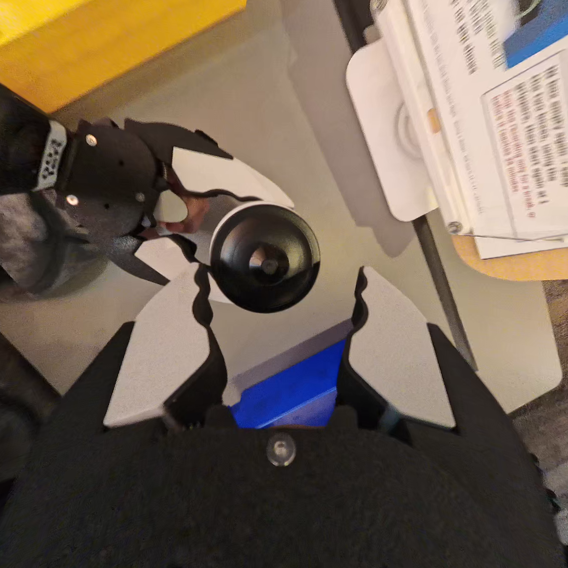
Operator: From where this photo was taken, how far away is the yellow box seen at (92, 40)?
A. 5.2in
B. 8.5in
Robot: B
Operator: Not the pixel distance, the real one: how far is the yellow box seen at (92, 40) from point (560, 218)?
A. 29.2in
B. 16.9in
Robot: B
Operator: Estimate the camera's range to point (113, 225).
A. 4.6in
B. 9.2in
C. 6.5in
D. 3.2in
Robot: C
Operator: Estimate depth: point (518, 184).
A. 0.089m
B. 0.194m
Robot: B
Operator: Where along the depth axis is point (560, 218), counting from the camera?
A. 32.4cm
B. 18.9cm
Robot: B
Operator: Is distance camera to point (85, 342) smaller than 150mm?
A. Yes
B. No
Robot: B
